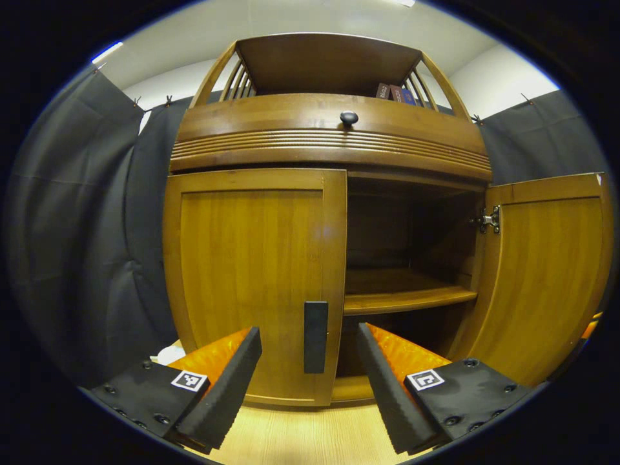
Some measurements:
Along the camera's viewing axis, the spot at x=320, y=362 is 25.1 cm out.
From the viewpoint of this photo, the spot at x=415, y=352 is 9.1 cm away.
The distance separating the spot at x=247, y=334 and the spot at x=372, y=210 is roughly 56.8 cm.
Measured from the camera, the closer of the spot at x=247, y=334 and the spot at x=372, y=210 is the spot at x=247, y=334.
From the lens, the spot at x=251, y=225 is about 27.8 cm away.
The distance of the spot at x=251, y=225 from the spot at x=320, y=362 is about 25.2 cm.
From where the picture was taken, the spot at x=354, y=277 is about 50.0 cm away.
